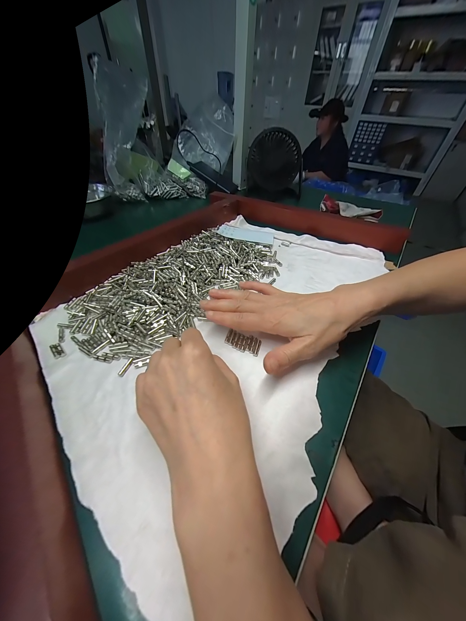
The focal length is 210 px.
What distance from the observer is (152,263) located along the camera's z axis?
12.97 inches

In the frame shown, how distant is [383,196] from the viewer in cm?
114.5

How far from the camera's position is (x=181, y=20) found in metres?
0.461

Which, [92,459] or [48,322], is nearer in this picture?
[92,459]

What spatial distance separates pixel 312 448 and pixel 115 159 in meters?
0.630

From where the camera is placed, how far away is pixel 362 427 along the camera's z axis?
14.19 inches

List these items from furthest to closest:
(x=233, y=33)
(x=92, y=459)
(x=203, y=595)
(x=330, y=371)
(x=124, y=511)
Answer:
(x=233, y=33)
(x=330, y=371)
(x=92, y=459)
(x=124, y=511)
(x=203, y=595)

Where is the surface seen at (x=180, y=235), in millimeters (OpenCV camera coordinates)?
(-95, -136, 381)

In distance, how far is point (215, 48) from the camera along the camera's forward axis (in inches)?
18.13

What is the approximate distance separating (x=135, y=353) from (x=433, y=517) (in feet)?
1.345

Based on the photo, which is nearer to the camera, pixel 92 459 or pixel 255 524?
pixel 255 524

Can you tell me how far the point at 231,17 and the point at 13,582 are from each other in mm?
754

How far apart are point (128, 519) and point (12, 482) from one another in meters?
0.074

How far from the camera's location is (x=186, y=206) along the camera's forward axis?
56.9 centimetres

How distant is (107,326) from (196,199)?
45.4 cm

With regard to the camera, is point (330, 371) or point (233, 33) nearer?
point (330, 371)

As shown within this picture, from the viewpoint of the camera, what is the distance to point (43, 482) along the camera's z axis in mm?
139

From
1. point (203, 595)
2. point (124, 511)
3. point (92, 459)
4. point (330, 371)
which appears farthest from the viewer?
point (330, 371)

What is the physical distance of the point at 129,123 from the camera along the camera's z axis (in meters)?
0.443

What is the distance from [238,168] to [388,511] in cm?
77.1

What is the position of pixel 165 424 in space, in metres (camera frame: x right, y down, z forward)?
(-0.042, 0.070, 0.129)

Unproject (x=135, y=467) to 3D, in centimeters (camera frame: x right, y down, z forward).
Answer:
(-7.4, 12.0, 16.0)

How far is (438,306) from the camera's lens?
23.8 centimetres
